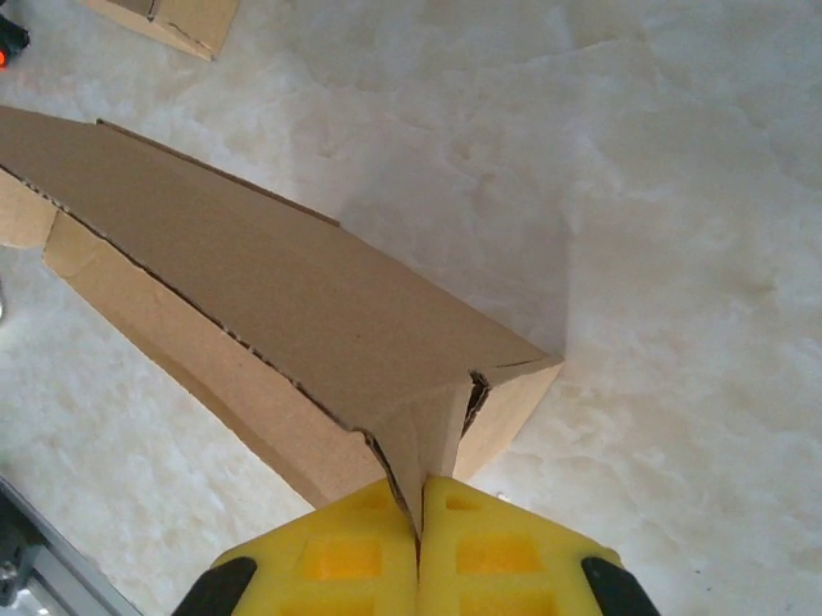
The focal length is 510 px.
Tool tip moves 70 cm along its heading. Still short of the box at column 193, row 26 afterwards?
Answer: no
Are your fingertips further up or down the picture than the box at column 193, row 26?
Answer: down
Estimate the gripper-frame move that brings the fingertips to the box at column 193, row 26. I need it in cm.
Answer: left by 13.7 cm / up by 9.9 cm / forward by 29.5 cm
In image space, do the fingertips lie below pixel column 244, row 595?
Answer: no
